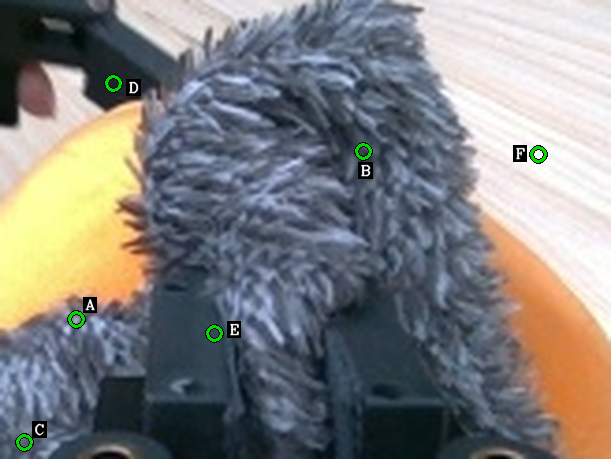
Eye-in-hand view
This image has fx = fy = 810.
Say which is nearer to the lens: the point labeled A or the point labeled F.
point labeled A
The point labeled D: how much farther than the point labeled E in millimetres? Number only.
119
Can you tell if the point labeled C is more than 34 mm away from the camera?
Yes
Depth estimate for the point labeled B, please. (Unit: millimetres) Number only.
96
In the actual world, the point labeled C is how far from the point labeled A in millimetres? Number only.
18
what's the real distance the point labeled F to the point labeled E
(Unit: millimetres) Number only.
258
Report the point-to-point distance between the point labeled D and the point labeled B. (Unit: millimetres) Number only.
122
